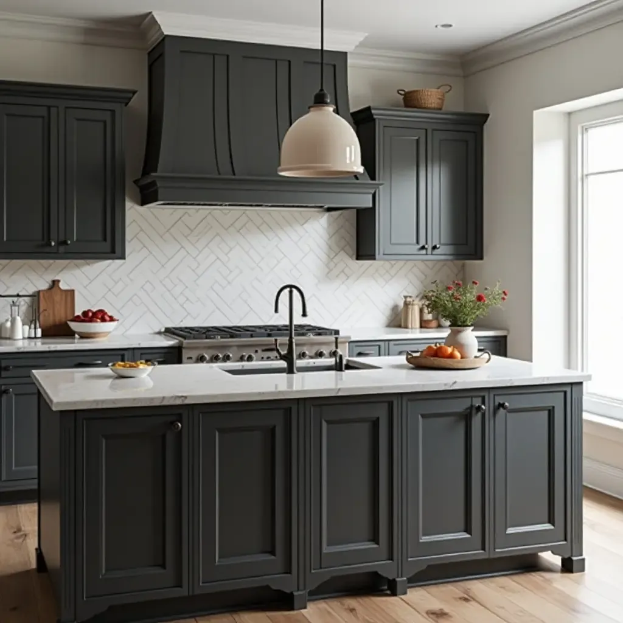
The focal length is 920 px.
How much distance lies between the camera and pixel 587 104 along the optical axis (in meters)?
5.91

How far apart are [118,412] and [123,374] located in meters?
0.43

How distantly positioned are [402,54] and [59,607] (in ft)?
15.4

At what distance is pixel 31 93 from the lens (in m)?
5.50

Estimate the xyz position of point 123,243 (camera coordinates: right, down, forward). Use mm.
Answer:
(-1187, -428, 5770)

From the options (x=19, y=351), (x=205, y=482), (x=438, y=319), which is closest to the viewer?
(x=205, y=482)

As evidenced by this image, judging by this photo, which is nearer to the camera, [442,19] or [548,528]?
[548,528]

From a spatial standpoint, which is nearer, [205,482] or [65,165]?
[205,482]

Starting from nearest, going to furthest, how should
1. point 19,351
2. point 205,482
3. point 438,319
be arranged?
point 205,482, point 19,351, point 438,319

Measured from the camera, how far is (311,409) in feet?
12.1

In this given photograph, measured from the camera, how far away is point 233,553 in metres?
3.62

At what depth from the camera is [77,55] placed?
5.95 m

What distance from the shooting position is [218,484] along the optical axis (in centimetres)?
358

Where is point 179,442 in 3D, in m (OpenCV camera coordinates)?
(-0.51, 0.50, 3.51)

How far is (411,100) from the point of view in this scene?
6.55 meters

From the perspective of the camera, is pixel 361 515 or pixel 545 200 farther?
pixel 545 200

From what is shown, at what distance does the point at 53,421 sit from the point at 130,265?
8.86ft

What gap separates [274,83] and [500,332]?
7.66 feet

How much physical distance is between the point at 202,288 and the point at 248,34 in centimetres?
172

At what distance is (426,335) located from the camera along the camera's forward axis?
246 inches

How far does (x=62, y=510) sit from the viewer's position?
337 centimetres

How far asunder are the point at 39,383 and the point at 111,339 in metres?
2.01

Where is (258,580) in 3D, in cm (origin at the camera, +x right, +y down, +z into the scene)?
(-21, 107, 365)
